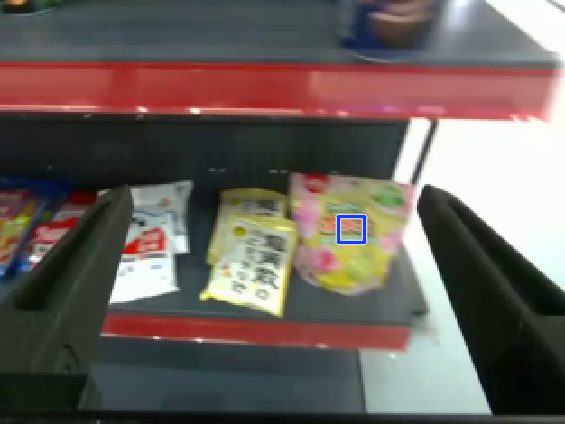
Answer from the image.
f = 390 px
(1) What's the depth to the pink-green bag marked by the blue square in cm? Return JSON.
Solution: {"estimate_cm": 59.3}
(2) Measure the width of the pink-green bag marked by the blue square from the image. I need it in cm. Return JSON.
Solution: {"estimate_cm": 15.5}
